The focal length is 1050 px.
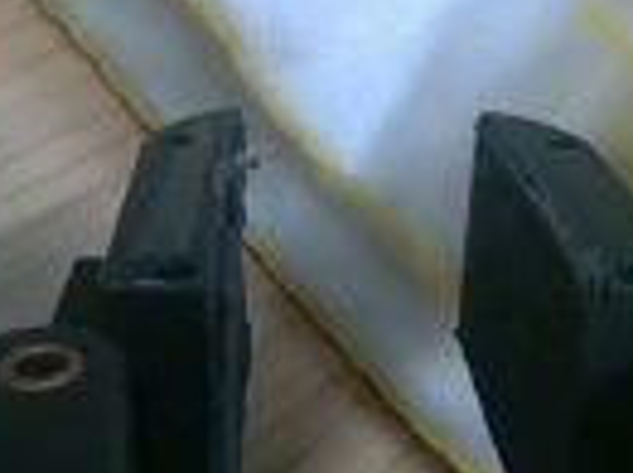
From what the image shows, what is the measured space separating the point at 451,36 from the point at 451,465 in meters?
0.049

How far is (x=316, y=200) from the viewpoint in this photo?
125 mm

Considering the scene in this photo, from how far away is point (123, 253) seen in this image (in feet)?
0.254

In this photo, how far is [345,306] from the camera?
0.407 ft

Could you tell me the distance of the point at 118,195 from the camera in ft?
0.404

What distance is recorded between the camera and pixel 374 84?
123 millimetres

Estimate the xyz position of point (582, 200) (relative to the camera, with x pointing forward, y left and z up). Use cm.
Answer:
(8.4, -2.1, 0.3)

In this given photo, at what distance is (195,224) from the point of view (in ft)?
0.263

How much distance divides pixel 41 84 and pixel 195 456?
65mm

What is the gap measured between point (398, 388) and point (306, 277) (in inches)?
0.65

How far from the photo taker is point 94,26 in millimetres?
127

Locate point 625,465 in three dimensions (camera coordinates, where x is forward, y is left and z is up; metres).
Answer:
(0.076, -0.021, -0.016)

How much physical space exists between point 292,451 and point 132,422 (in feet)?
0.161

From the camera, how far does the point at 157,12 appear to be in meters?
0.126

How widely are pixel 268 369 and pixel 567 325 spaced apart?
51mm

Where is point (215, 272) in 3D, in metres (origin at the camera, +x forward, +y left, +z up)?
(0.076, 0.008, -0.003)

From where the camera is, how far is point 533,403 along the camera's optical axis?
0.082 metres

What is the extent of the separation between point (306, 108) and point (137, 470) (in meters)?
0.060
